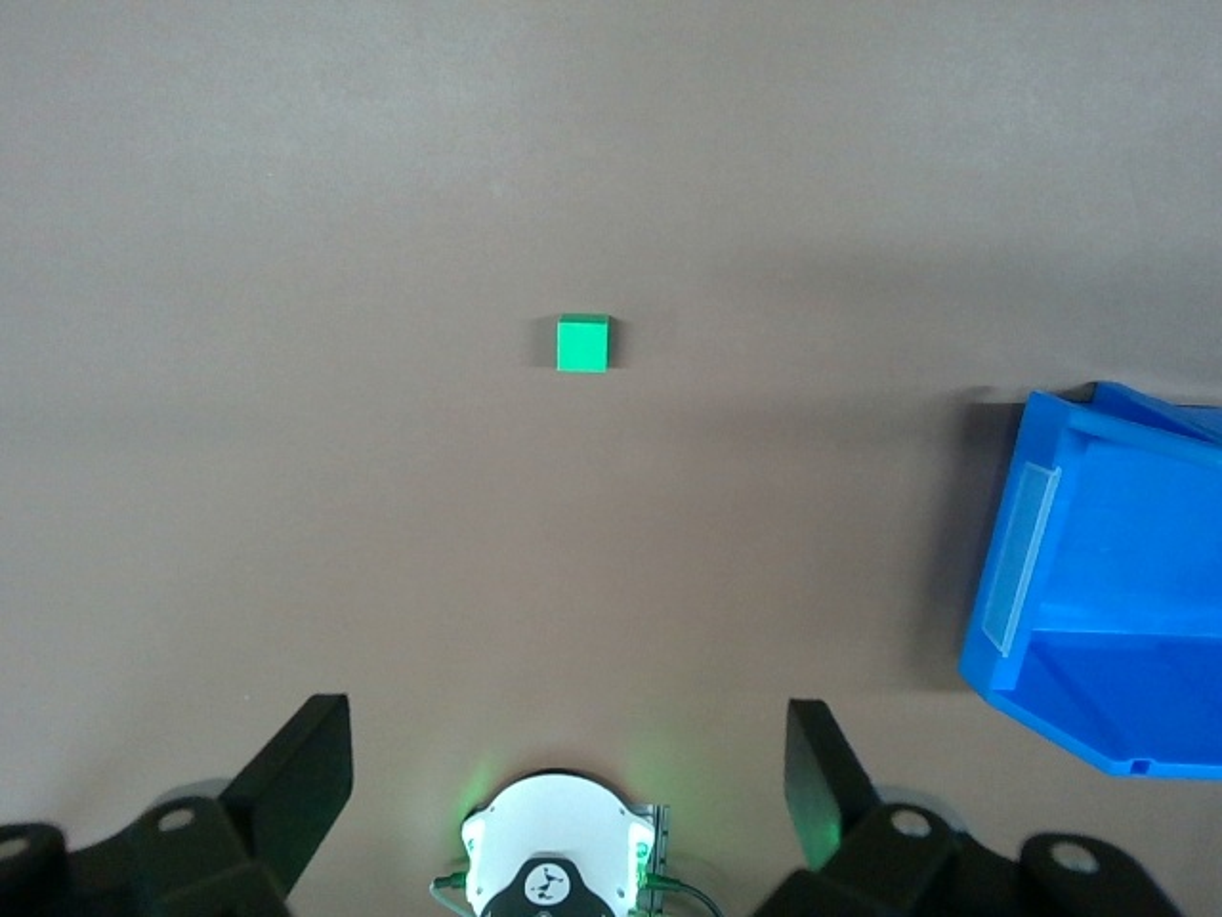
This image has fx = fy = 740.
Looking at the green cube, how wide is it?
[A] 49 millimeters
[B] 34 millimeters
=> B
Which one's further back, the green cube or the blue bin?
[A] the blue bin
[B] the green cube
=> A
